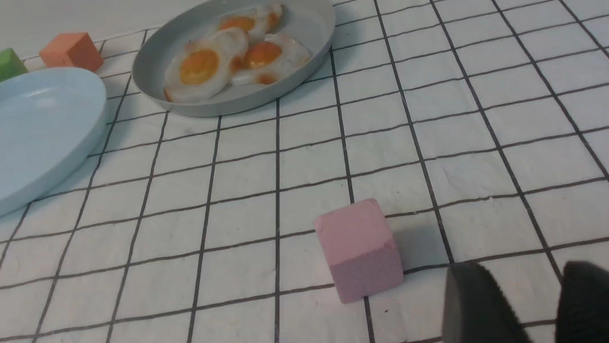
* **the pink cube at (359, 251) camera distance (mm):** 249
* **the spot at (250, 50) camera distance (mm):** 464
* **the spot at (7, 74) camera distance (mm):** 514
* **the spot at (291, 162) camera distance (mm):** 360
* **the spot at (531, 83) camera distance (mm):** 359
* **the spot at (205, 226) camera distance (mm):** 335
